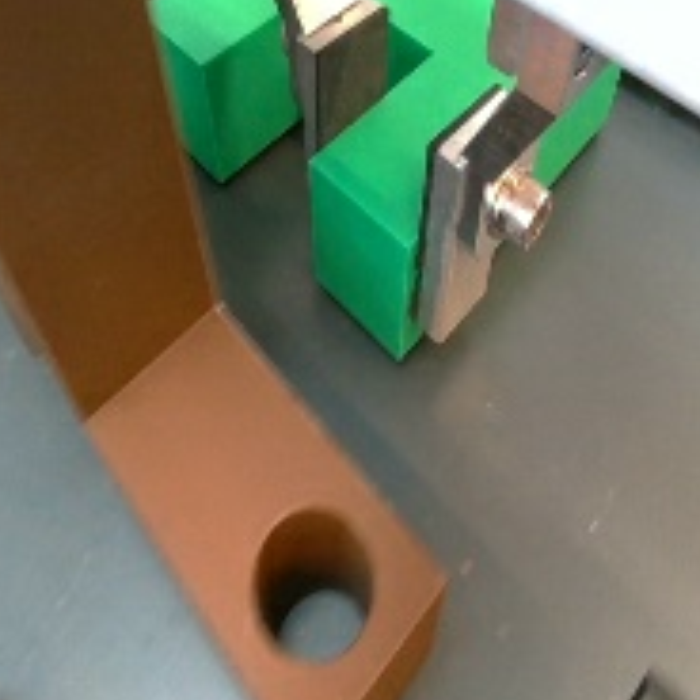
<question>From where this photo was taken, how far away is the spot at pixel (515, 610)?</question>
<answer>roughly 0.12 meters</answer>
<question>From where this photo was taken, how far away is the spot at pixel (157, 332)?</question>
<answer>roughly 0.11 meters</answer>
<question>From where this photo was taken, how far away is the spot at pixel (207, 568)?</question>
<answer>roughly 0.09 meters</answer>
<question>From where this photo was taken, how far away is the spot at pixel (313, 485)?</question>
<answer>roughly 0.10 meters</answer>
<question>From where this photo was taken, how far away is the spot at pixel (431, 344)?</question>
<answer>roughly 0.15 meters</answer>
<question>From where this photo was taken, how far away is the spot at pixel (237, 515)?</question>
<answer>roughly 0.10 meters</answer>
